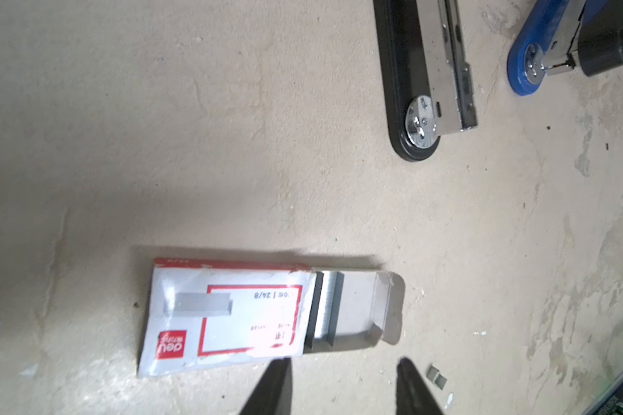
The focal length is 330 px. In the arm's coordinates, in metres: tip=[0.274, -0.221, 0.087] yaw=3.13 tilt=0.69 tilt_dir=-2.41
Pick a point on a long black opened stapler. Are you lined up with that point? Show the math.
Long black opened stapler: at (425, 54)
Where the gripper would land if it went straight down: (262, 308)
Error right in the image ≈ 0.083 m
Error up in the image ≈ 0.115 m
Image right, in the arm's axes = (cos(yaw), sin(yaw)) = (cos(3.13), sin(3.13)) = (-1.000, 0.012)
Image up, in the arm's axes = (-sin(yaw), cos(yaw)) = (-0.012, -1.000)
Move = error right * image right + error up * image up = 0.083 * (-1.000, 0.012) + 0.115 * (-0.012, -1.000) = (-0.084, -0.114) m
Target = tip + move = (0.274, -0.221) + (-0.084, -0.114) = (0.190, -0.335) m
Length of the move = sqrt((-0.084)^2 + (-0.114)^2) = 0.142 m
Lined up (within 0.02 m)? 0.142 >= 0.02, so no
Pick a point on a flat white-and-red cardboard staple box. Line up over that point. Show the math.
Flat white-and-red cardboard staple box: at (225, 314)
Where the gripper would land if it went straight down: (262, 308)
Error right in the image ≈ -0.015 m
Error up in the image ≈ 0.001 m
Image right, in the arm's axes = (cos(yaw), sin(yaw)) = (cos(3.13), sin(3.13)) = (-1.000, 0.012)
Image up, in the arm's axes = (-sin(yaw), cos(yaw)) = (-0.012, -1.000)
Move = error right * image right + error up * image up = -0.015 * (-1.000, 0.012) + 0.001 * (-0.012, -1.000) = (0.015, -0.001) m
Target = tip + move = (0.274, -0.221) + (0.015, -0.001) = (0.289, -0.222) m
Length of the move = sqrt(0.015^2 + (-0.001)^2) = 0.015 m
Lined up before the move (within 0.02 m)? 0.015 < 0.02, so yes
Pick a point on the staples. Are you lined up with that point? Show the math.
Staples: at (326, 310)
Where the gripper would land if it went straight down: (262, 308)
Error right in the image ≈ 0.037 m
Error up in the image ≈ -0.011 m
Image right, in the arm's axes = (cos(yaw), sin(yaw)) = (cos(3.13), sin(3.13)) = (-1.000, 0.012)
Image up, in the arm's axes = (-sin(yaw), cos(yaw)) = (-0.012, -1.000)
Move = error right * image right + error up * image up = 0.037 * (-1.000, 0.012) + (-0.011) * (-0.012, -1.000) = (-0.037, 0.011) m
Target = tip + move = (0.274, -0.221) + (-0.037, 0.011) = (0.237, -0.210) m
Length of the move = sqrt((-0.037)^2 + 0.011^2) = 0.039 m
Lined up (within 0.02 m)? 0.039 >= 0.02, so no
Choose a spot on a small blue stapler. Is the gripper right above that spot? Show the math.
Small blue stapler: at (554, 28)
Where the gripper would land if it went straight down: (262, 308)
Error right in the image ≈ 0.219 m
Error up in the image ≈ 0.159 m
Image right, in the arm's axes = (cos(yaw), sin(yaw)) = (cos(3.13), sin(3.13)) = (-1.000, 0.012)
Image up, in the arm's axes = (-sin(yaw), cos(yaw)) = (-0.012, -1.000)
Move = error right * image right + error up * image up = 0.219 * (-1.000, 0.012) + 0.159 * (-0.012, -1.000) = (-0.221, -0.156) m
Target = tip + move = (0.274, -0.221) + (-0.221, -0.156) = (0.053, -0.377) m
Length of the move = sqrt((-0.221)^2 + (-0.156)^2) = 0.271 m
Lined up (within 0.02 m)? 0.271 >= 0.02, so no
